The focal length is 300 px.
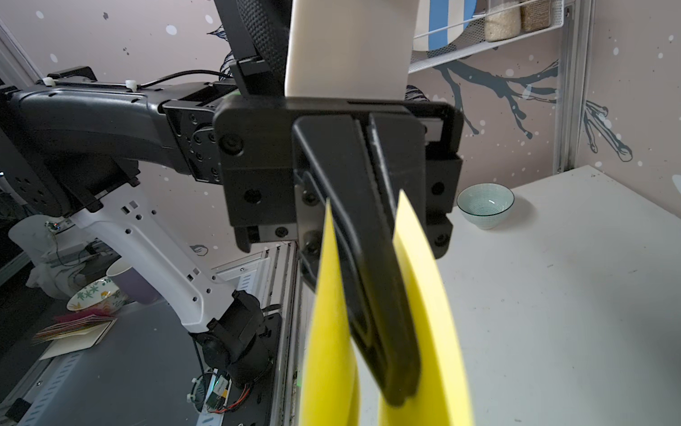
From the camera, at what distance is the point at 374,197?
3.46 inches

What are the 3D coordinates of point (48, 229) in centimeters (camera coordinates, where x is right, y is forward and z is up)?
(-100.5, 119.0, -5.1)

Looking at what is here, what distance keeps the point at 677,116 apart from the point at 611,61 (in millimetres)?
163

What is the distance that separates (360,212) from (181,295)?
16.35 inches

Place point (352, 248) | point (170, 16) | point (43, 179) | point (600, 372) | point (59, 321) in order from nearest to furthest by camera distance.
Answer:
1. point (352, 248)
2. point (43, 179)
3. point (600, 372)
4. point (170, 16)
5. point (59, 321)

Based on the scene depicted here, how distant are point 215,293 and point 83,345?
49.3cm

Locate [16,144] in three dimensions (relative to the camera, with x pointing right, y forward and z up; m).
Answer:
(-0.289, 0.310, 0.059)

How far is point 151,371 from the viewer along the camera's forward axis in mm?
618

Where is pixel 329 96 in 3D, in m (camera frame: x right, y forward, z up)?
(-0.004, 0.127, 0.045)

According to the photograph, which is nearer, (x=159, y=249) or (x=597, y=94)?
(x=159, y=249)

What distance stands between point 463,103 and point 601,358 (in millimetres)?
512

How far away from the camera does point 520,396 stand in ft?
1.208

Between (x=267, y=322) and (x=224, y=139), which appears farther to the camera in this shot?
(x=267, y=322)

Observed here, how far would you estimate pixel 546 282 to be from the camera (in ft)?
1.552

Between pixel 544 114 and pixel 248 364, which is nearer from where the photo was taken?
pixel 248 364

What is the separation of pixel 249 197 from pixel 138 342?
724mm

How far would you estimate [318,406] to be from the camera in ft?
0.211

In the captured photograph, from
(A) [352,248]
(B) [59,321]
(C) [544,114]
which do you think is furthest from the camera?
(B) [59,321]

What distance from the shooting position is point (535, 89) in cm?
65.0

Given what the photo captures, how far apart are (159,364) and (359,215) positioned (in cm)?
69.4

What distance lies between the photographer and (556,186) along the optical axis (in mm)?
642

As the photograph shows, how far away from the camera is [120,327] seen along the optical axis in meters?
0.755

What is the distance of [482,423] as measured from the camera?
362mm
